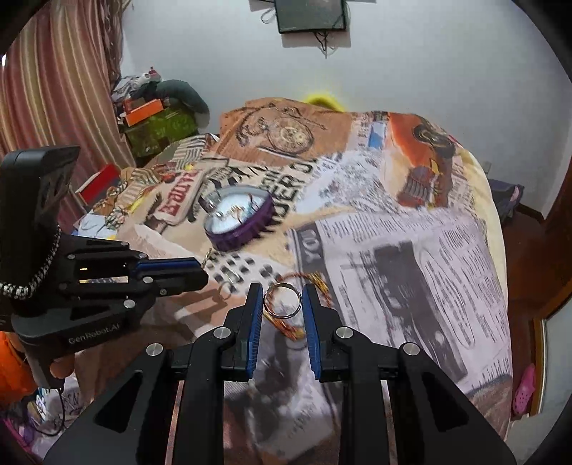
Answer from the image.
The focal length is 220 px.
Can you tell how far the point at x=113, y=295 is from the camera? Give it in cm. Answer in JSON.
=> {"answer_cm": 9.8}
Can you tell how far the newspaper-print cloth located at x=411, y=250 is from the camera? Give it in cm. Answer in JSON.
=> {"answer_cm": 22.5}
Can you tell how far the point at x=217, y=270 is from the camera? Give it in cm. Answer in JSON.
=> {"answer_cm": 21.7}
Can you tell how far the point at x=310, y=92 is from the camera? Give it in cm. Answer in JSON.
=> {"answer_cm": 118.5}
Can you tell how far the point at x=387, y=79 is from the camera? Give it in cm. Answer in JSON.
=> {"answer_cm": 93.5}
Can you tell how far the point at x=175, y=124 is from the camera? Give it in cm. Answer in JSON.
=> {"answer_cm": 140.4}
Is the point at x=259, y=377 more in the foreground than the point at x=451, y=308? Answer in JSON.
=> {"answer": true}
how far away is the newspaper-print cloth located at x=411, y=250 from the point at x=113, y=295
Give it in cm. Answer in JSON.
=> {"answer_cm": 28.1}
